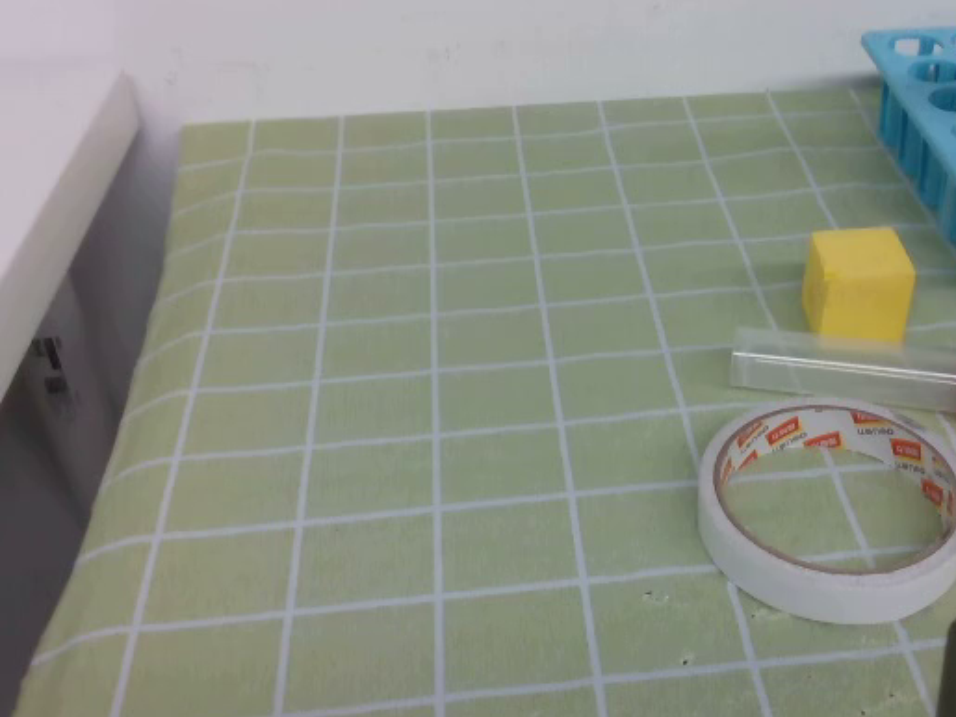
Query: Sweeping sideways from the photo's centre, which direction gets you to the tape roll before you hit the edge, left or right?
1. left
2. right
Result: 2
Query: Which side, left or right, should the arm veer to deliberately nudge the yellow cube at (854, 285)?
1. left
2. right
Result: 2
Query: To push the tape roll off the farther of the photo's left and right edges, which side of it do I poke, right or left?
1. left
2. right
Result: 2
